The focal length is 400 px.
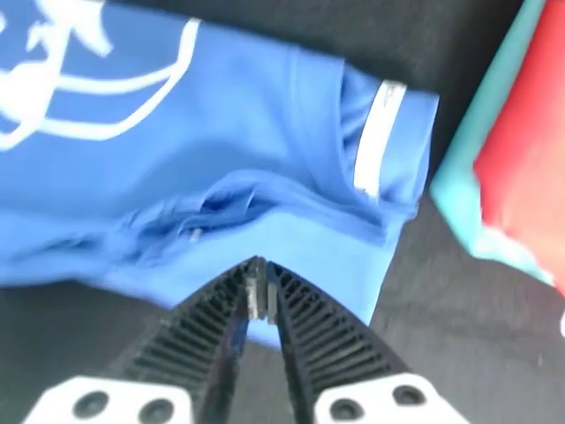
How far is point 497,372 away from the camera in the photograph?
0.25 metres

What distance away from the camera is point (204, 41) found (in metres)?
0.20

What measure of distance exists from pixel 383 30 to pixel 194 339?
170mm

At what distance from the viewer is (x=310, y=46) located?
0.20 metres

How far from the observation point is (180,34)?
19.6 cm

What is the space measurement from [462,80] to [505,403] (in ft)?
0.65

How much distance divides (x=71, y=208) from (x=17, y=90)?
0.06 meters

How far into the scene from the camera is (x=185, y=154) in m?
0.21

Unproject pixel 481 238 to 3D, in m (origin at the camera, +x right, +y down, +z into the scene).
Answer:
(0.100, 0.016, 0.198)

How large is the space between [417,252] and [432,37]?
112 millimetres

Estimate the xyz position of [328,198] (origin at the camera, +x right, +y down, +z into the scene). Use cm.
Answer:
(2.7, -0.4, 20.9)

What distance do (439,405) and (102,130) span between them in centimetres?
19.0

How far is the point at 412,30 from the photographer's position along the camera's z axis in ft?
0.64

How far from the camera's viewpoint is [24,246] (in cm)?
20.8

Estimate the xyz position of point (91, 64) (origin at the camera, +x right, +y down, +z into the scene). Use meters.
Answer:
(-0.092, -0.069, 0.198)

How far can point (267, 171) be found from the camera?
205 mm

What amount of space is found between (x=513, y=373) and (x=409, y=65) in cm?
19.5

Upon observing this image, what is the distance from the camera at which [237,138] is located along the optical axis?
20.5 centimetres
